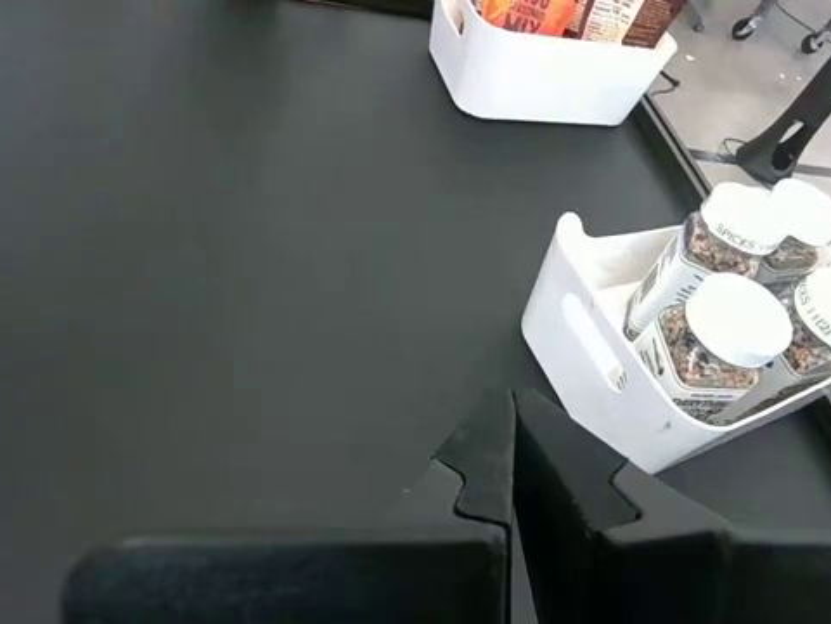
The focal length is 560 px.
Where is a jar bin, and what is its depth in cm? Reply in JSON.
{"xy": [596, 347], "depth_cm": 28.7}
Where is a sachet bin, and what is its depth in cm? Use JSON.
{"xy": [551, 78], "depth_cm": 47.2}
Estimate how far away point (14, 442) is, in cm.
24.0
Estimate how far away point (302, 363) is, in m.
0.302
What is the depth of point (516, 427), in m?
0.087
